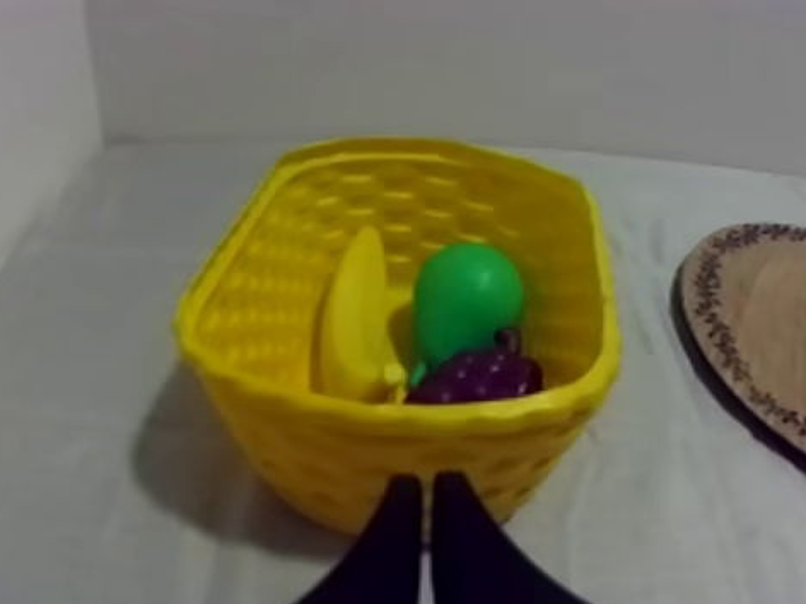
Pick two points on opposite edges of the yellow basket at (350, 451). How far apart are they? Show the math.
Physical span: about 17.8 cm
Opposite edges: (179, 349), (617, 314)
Span in pixels = sqrt((617 - 179)^2 + (349 - 314)^2) = 439 px
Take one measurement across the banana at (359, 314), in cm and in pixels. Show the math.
Physical span: about 4.0 cm
Opposite edges: (321, 314), (390, 314)
Span in pixels = 390 - 321 = 69 px
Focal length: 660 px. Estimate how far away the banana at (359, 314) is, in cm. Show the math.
Depth = focal length * physical span / span in pixels = 660 * 4.0 / 69 = 38.3 cm
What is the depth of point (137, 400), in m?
0.376
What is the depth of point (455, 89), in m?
0.622
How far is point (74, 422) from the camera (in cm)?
35.9
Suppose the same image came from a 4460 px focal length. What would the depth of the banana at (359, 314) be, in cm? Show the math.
Depth = focal length * physical span / span in pixels = 4460 * 4.0 / 69 = 258.6 cm
